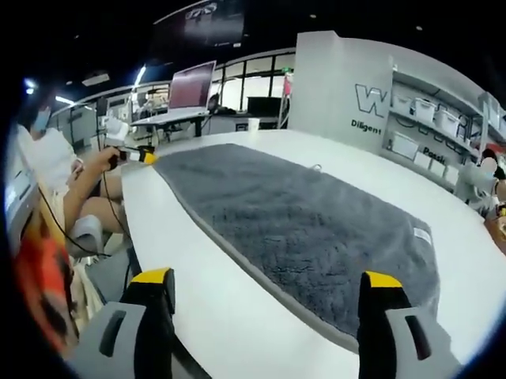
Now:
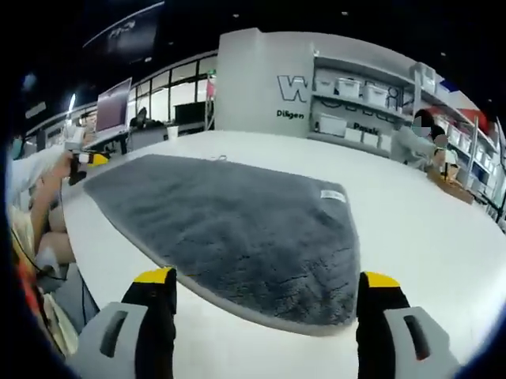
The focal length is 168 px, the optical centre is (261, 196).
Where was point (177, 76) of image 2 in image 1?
[251, 68]
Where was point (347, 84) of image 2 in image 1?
[423, 106]
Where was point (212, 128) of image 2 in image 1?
[285, 125]
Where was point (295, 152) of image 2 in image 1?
[380, 174]
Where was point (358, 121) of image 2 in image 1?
[428, 146]
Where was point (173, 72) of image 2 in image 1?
[248, 64]
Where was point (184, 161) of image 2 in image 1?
[275, 160]
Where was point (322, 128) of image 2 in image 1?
[394, 147]
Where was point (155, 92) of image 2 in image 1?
[227, 81]
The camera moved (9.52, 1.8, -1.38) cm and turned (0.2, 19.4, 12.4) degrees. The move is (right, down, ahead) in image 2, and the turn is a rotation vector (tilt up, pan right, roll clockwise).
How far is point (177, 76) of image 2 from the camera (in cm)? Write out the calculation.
In image 1: (251, 68)
Lens distortion: too large to triangulate
Depth ≈ 317.3 cm
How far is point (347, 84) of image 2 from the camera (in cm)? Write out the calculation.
In image 1: (423, 106)
Lens distortion: too large to triangulate
Depth ≈ 150.3 cm
